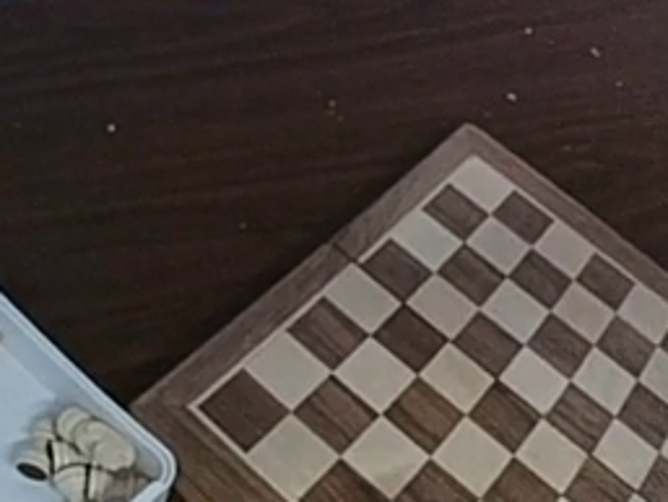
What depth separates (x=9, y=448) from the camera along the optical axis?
371mm

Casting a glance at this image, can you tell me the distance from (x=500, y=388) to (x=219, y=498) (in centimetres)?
15.1

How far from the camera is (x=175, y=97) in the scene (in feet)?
1.738

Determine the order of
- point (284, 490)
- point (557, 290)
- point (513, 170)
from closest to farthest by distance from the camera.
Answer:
point (284, 490) → point (557, 290) → point (513, 170)

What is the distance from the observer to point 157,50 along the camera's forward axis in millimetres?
552

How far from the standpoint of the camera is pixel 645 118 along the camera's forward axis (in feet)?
2.081

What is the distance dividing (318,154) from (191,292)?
130 millimetres

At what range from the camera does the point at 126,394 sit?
1.339 ft

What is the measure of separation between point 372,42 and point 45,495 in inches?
15.19

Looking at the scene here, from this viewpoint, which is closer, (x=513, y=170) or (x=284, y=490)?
(x=284, y=490)

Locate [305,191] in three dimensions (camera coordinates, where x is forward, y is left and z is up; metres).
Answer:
(0.511, 0.017, 0.035)

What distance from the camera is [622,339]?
468mm

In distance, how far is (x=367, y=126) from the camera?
0.557 m

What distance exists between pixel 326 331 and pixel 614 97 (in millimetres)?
342

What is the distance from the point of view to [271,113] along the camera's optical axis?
21.34 inches

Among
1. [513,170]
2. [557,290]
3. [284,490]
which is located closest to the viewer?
[284,490]

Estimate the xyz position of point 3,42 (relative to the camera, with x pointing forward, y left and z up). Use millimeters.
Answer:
(524, 213, 132)

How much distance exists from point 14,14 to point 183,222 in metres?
0.203

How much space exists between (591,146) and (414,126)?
133mm

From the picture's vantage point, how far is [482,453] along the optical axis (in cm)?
40.8

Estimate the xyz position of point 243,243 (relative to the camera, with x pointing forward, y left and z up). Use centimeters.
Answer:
(47.8, 5.0, 0.4)

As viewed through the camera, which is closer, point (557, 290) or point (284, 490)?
point (284, 490)
